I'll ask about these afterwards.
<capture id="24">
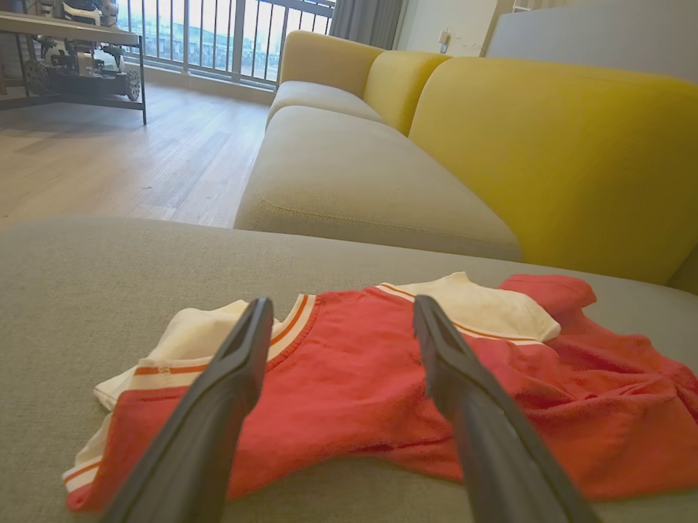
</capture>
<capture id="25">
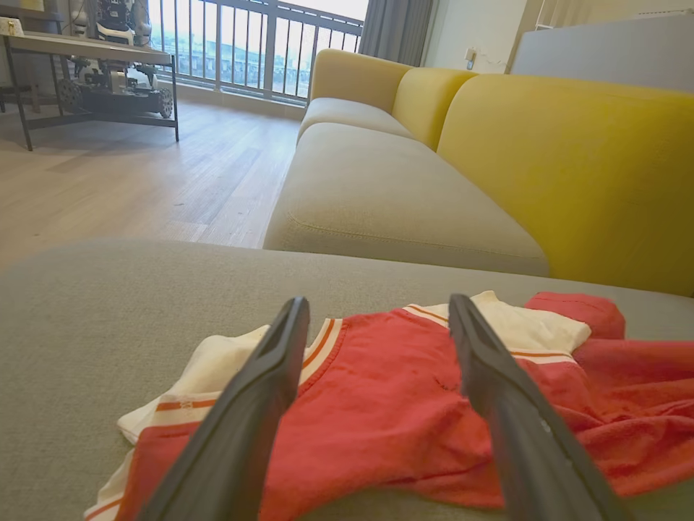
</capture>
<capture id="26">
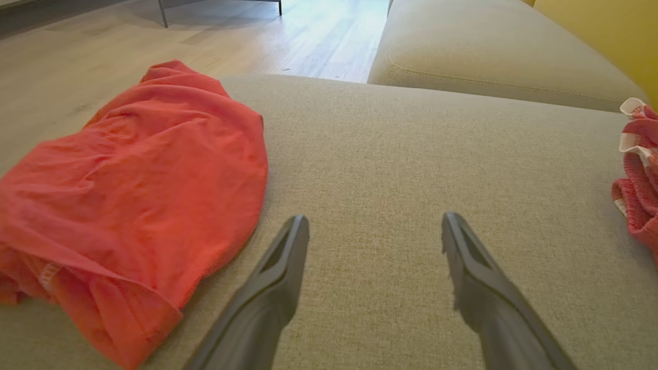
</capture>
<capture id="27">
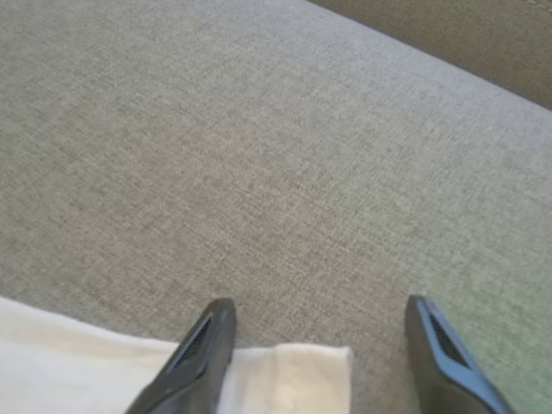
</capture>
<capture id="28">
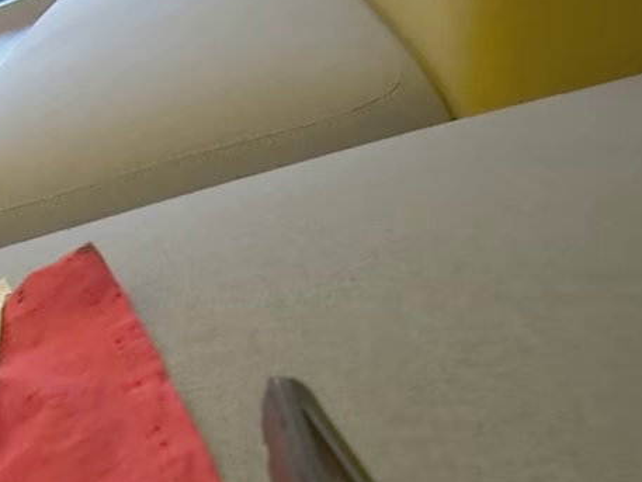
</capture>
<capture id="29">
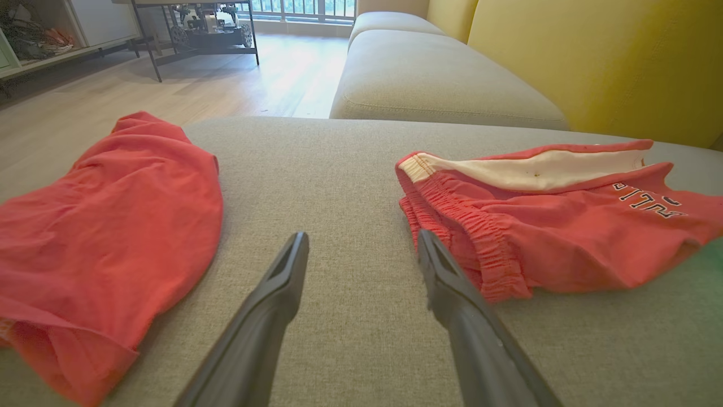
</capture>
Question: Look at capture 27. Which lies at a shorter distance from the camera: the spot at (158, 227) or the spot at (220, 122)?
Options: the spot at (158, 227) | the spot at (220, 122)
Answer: the spot at (158, 227)

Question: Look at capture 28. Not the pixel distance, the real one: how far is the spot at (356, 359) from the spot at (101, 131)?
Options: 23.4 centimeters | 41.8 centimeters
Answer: 41.8 centimeters

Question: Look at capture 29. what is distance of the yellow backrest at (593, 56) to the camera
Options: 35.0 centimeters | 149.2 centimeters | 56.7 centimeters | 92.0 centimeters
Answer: 56.7 centimeters

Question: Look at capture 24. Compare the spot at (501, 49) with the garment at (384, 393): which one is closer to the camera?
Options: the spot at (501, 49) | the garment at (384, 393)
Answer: the garment at (384, 393)

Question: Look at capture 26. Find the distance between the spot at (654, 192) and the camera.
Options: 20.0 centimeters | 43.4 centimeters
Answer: 20.0 centimeters

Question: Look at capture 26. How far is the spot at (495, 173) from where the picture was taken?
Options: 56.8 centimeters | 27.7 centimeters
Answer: 27.7 centimeters

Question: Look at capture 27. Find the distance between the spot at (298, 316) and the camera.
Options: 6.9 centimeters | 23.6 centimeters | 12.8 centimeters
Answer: 12.8 centimeters

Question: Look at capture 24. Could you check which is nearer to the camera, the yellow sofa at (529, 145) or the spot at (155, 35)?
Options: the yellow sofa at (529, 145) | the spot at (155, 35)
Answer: the yellow sofa at (529, 145)

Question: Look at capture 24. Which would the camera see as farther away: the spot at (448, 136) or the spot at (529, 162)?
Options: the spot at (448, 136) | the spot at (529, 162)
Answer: the spot at (448, 136)

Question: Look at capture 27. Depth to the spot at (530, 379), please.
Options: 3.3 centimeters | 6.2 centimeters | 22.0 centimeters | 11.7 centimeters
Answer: 11.7 centimeters

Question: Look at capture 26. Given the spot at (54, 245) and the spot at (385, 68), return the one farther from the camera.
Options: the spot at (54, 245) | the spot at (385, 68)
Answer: the spot at (385, 68)

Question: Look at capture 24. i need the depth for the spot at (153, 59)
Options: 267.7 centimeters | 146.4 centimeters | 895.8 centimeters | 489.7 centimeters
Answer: 267.7 centimeters

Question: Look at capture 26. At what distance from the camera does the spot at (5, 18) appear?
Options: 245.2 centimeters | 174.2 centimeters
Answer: 174.2 centimeters

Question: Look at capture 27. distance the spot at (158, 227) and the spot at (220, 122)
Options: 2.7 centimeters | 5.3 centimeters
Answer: 5.3 centimeters

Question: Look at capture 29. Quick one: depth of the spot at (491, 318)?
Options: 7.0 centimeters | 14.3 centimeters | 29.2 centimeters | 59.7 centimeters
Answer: 7.0 centimeters

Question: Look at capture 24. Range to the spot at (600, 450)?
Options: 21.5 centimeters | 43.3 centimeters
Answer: 21.5 centimeters

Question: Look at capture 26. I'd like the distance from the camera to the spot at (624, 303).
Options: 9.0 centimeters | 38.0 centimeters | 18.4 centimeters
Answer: 18.4 centimeters

